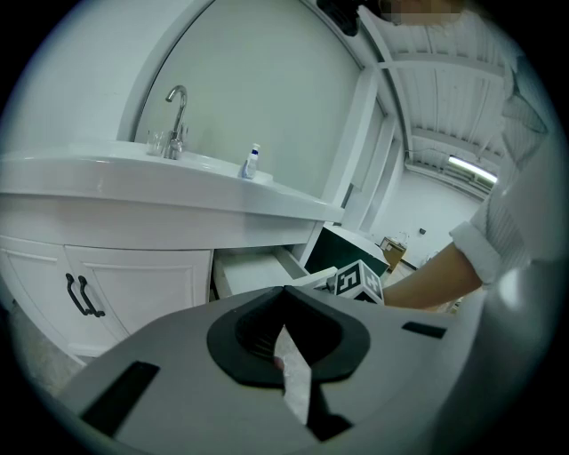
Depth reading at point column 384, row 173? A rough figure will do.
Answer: 212 centimeters
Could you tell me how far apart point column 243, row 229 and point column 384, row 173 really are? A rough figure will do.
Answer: 294 centimeters
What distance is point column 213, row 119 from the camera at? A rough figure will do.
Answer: 54 centimeters
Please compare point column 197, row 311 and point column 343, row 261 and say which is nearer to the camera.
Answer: point column 197, row 311
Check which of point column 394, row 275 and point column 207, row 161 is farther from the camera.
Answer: point column 394, row 275
